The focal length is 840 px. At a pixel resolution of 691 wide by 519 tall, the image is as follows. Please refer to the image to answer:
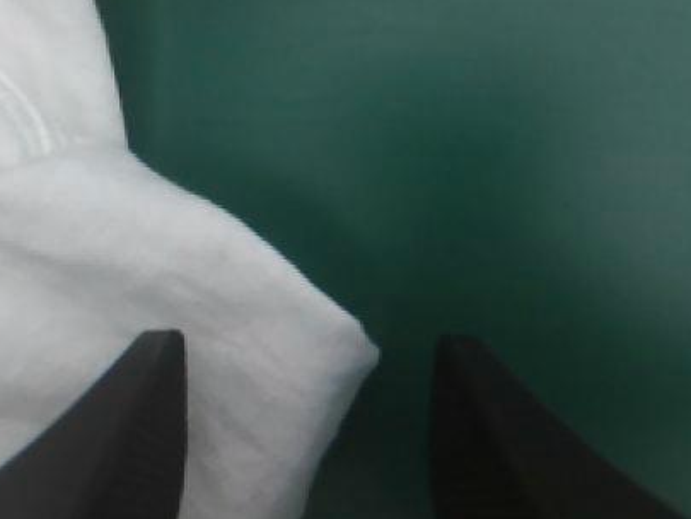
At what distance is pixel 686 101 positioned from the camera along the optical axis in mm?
132

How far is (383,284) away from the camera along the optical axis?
5.65 inches

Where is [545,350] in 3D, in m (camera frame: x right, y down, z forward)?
(0.032, 0.015, 0.142)

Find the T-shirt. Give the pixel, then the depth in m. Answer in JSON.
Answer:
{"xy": [96, 280], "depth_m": 0.124}

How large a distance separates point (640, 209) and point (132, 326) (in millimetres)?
81

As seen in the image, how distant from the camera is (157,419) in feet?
0.337

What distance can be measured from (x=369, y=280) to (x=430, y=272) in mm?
10

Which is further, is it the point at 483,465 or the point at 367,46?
the point at 367,46

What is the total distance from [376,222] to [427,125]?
18mm

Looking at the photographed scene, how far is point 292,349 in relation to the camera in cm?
12.1

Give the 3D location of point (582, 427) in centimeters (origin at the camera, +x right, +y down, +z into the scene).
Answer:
(3.8, 2.7, 14.3)

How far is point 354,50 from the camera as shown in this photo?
13.8 centimetres

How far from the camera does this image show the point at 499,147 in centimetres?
13.7

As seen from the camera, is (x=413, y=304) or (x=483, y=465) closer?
(x=483, y=465)

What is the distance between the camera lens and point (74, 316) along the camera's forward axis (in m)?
0.128

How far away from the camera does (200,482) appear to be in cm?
13.0
